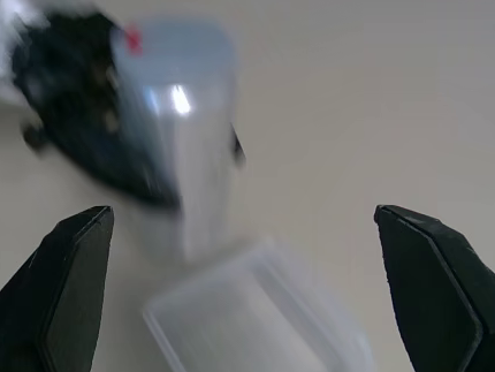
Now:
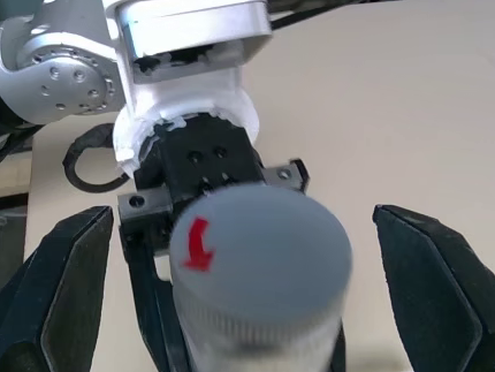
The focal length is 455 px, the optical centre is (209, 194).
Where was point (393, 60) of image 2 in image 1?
[204, 7]
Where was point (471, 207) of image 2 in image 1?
[292, 112]
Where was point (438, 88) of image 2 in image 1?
[246, 24]
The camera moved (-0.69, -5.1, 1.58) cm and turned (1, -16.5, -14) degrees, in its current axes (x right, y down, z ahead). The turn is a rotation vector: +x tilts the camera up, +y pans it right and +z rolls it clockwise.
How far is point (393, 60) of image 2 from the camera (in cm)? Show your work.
In image 1: (204, 7)
Lens distortion: small
Corrected for the turn = (204, 7) rotated by (-1, 16.5, 14) degrees = (384, 27)
Shift in y = 27 − 60 = -33 px
Pixels from centre = 27 − 194 = -167 px
Depth = (focal length × move down − pixels from centre × move ahead) ÷ shift = (455 × (-5.1) − (-167) × 1.58) ÷ (-33) = (-2320.5 − (-263.86)) ÷ (-33) = -2056.64 ÷ (-33) = 62.3 cm
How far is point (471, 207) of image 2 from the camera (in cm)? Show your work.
In image 1: (292, 112)
Lens distortion: small
Corrected for the turn = (292, 112) rotated by (-1, 16.5, 14) degrees = (457, 154)
Shift in y = 154 − 207 = -53 px
Pixels from centre = 154 − 194 = -40 px
Depth = (focal length × move down − pixels from centre × move ahead) ÷ shift = (455 × (-5.1) − (-40) × 1.58) ÷ (-53) = (-2320.5 − (-63.2)) ÷ (-53) = -2257.3 ÷ (-53) = 42.6 cm
